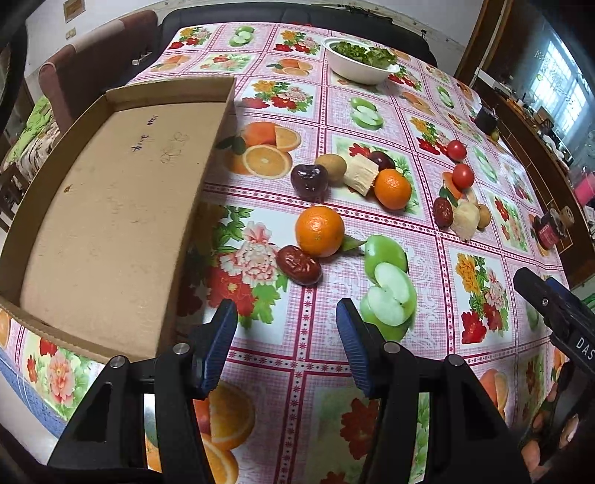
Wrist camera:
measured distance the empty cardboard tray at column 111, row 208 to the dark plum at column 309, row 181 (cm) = 16.9
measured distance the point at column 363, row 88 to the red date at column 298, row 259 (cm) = 34.5
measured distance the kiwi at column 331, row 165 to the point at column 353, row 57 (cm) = 28.0
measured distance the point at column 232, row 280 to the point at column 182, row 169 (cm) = 11.2
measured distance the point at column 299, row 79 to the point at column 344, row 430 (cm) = 42.1
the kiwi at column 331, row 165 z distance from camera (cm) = 18.0
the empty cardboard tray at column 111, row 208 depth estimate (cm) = 15.4
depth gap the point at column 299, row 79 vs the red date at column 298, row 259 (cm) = 15.3
